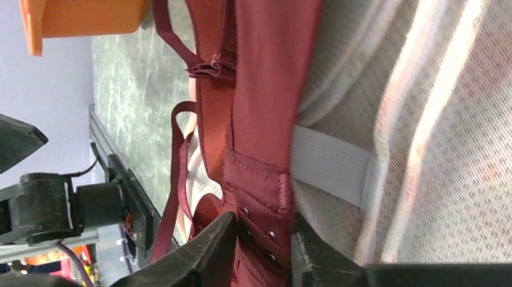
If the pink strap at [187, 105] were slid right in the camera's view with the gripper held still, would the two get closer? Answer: yes
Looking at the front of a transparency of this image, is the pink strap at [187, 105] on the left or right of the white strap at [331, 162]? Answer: left
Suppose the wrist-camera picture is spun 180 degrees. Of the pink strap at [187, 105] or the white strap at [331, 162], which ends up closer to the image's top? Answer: the white strap
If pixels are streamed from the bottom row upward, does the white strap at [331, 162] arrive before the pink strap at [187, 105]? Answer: yes
